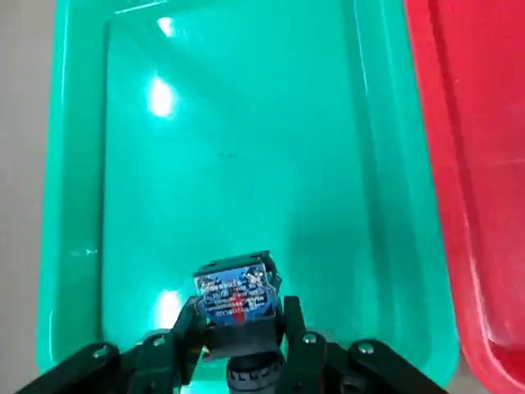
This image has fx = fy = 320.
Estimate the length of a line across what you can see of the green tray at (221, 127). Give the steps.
True size ≈ 26.6 cm
Opposite edges: (47, 179), (433, 192)
Apparent size = √((433 − 47)² + (192 − 179)²) = 386 px
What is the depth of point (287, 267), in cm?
21.8
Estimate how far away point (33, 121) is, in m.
0.283
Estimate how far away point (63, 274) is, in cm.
22.8
